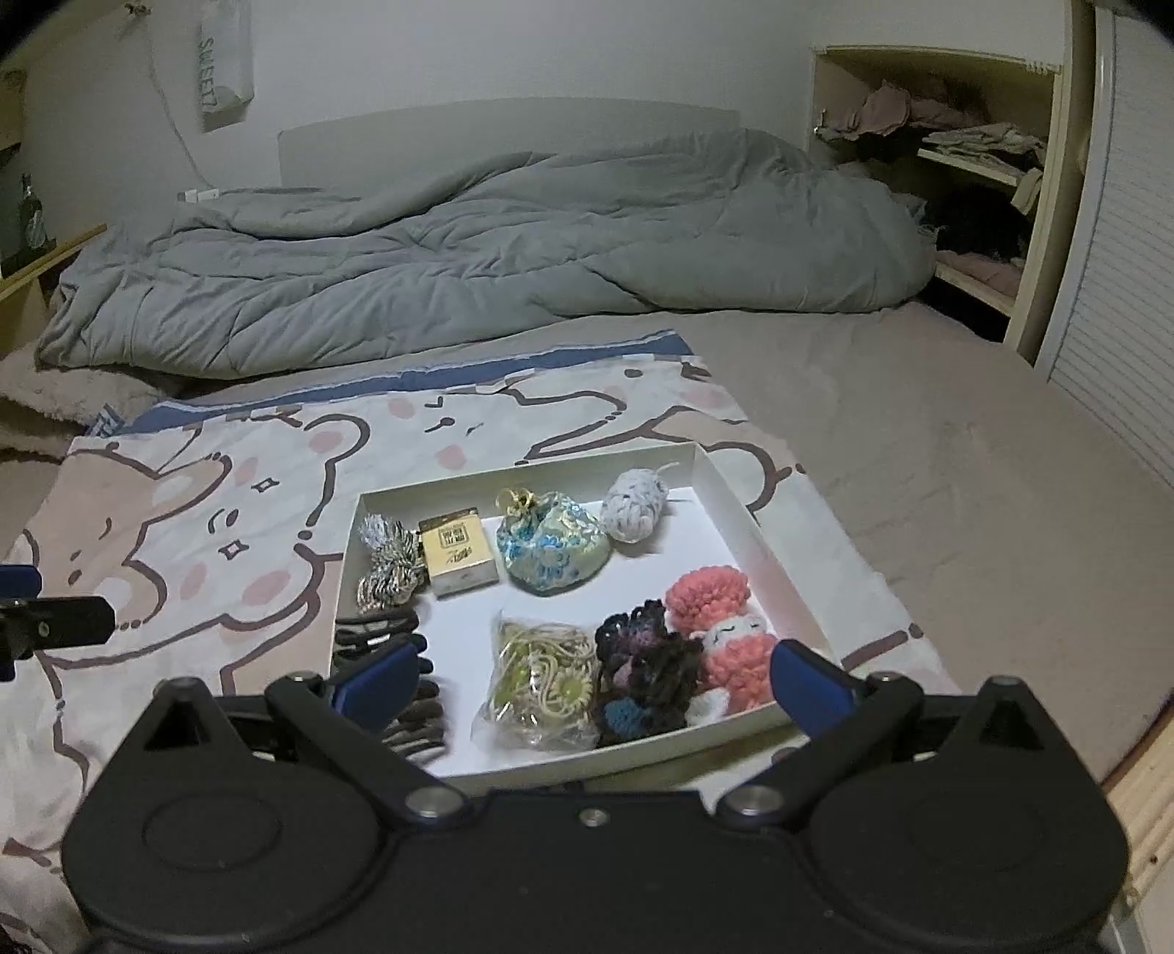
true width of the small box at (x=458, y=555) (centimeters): 5.4
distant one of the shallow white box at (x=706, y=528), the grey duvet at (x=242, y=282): grey duvet
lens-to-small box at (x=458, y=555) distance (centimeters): 42.2
